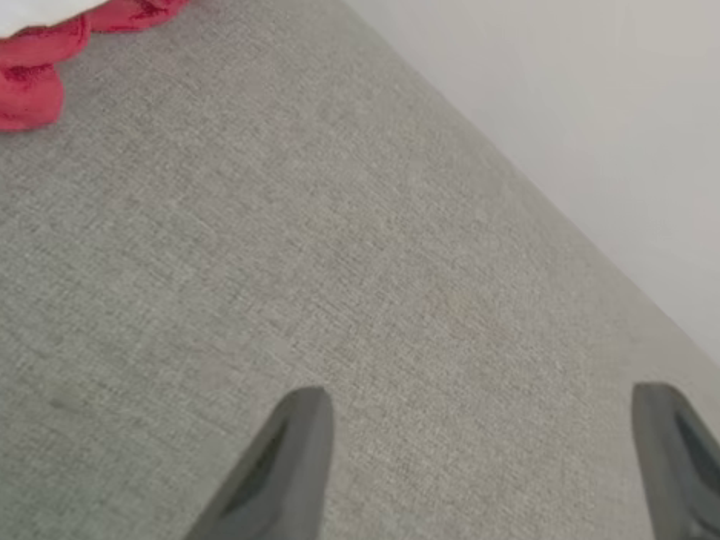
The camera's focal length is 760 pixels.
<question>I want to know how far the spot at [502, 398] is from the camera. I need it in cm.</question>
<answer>roughly 24.5 cm</answer>
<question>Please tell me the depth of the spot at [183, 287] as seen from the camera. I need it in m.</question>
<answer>roughly 0.203 m</answer>
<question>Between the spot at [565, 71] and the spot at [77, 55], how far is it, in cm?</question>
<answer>roughly 39.7 cm</answer>
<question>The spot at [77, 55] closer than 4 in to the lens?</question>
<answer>no</answer>
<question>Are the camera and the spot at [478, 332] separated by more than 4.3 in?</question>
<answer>yes</answer>
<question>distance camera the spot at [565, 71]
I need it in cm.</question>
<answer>roughly 54.0 cm</answer>
